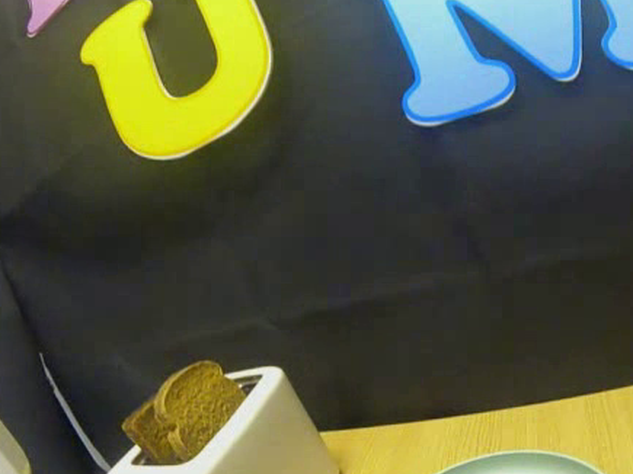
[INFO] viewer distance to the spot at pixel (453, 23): 36.9 cm
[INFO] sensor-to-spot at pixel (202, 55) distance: 49.9 cm
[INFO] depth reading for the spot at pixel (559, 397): 40.4 cm
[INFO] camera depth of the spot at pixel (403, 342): 46.8 cm
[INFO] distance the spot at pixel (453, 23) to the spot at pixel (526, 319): 32.1 cm
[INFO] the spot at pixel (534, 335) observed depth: 40.3 cm
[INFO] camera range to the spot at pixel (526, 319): 40.3 cm
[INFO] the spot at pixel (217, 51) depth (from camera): 48.5 cm
